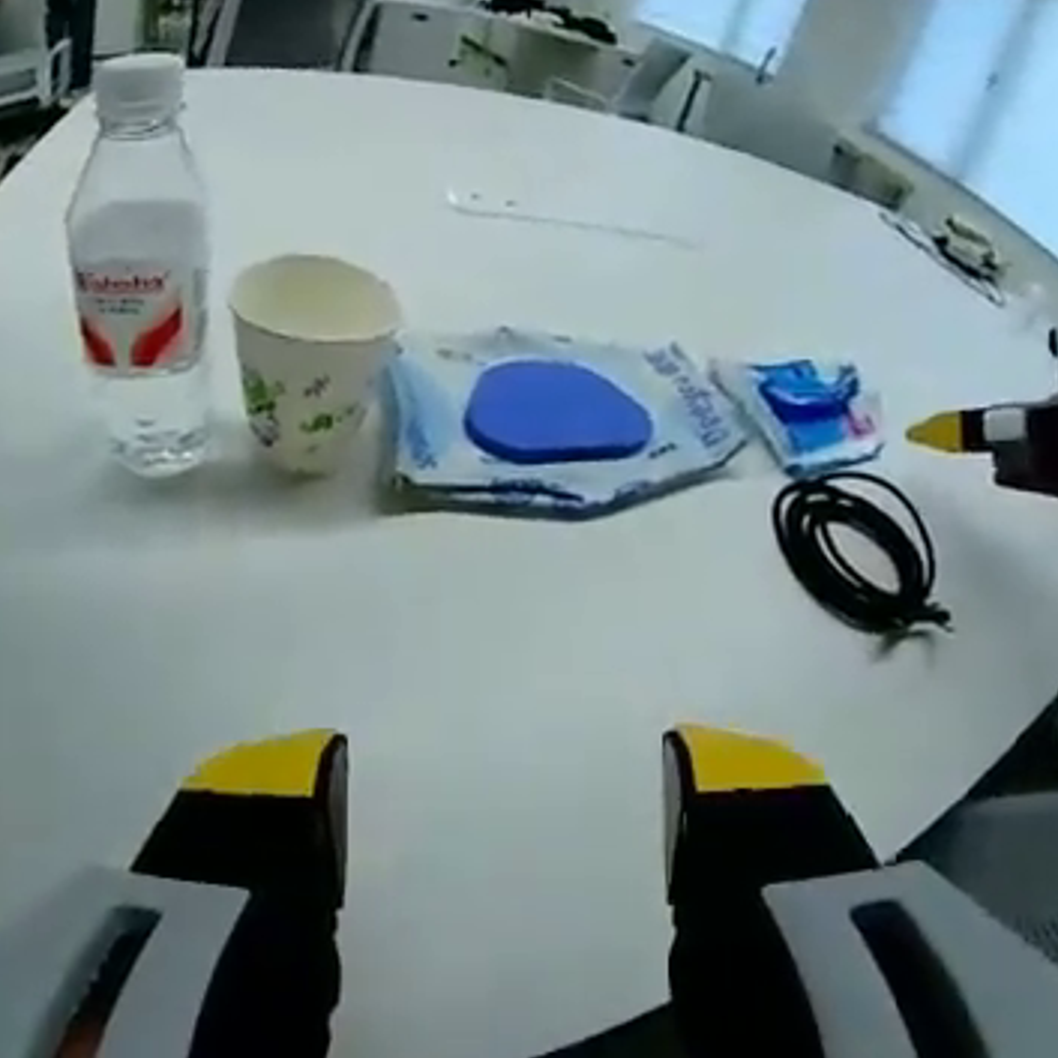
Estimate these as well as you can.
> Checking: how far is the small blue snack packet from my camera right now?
0.40 m
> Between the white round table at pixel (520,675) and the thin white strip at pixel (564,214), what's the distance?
0.49 m
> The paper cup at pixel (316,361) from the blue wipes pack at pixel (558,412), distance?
0.15 m
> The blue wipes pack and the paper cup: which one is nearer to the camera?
The paper cup
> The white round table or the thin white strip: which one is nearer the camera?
The white round table
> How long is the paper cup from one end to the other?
0.10 m
